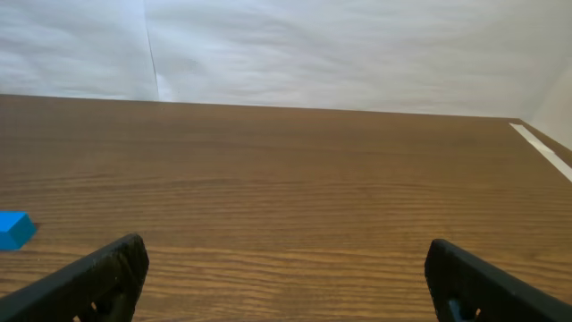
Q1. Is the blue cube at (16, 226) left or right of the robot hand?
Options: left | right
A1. left

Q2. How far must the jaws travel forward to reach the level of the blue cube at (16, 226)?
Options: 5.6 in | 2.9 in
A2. 5.6 in

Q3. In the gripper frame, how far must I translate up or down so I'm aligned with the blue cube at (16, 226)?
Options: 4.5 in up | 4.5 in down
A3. 4.5 in down

